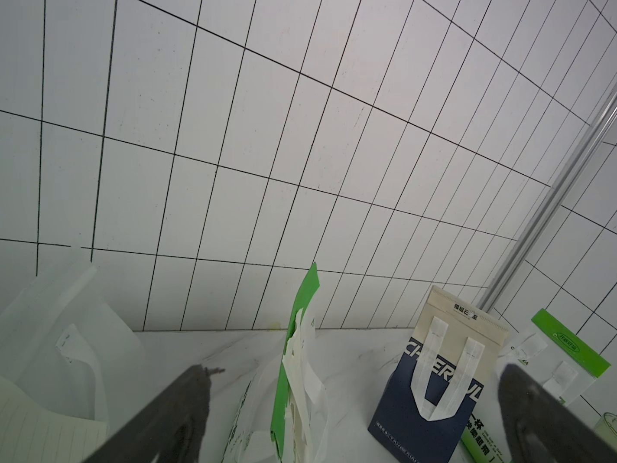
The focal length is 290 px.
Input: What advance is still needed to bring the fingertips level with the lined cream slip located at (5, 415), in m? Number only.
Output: 0.05
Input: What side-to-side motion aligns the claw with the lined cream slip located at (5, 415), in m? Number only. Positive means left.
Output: 0.21
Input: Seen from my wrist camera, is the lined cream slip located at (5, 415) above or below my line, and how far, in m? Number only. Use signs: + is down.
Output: 0.10
